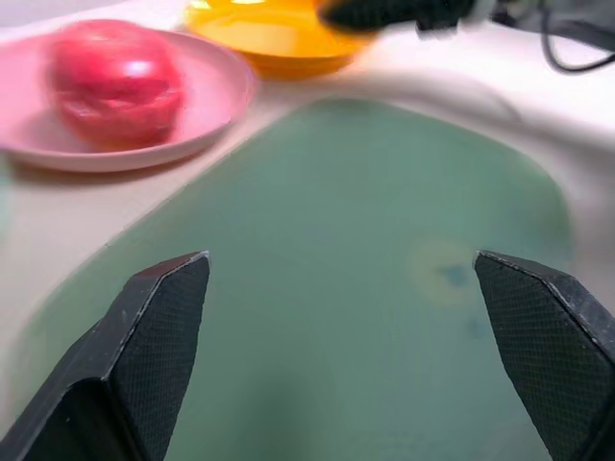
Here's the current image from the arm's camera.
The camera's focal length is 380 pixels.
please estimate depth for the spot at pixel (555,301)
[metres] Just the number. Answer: 0.070
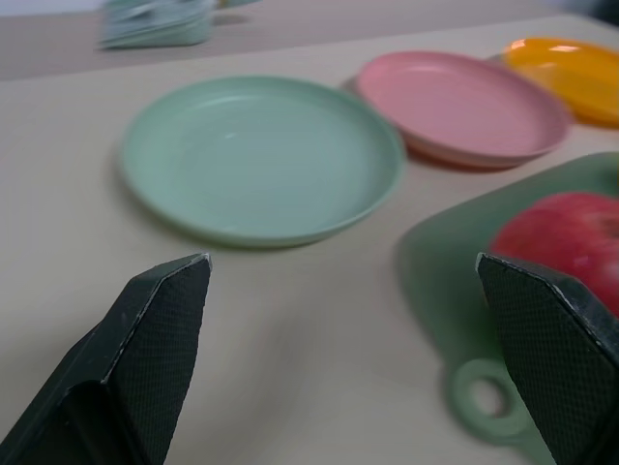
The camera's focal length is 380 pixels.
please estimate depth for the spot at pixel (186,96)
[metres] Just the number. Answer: 0.314
